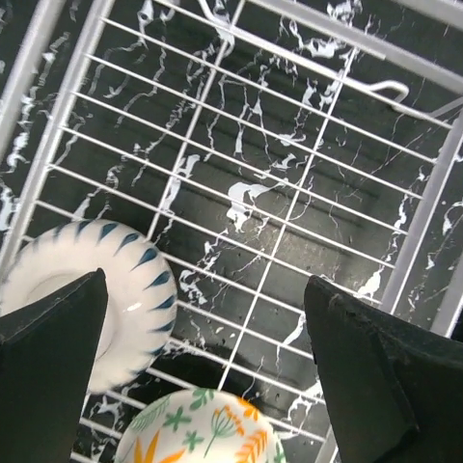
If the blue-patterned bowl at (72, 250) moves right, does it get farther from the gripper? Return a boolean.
false

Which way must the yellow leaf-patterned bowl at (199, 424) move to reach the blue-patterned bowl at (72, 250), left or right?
left

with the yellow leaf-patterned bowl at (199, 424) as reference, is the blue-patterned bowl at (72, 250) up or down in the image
up

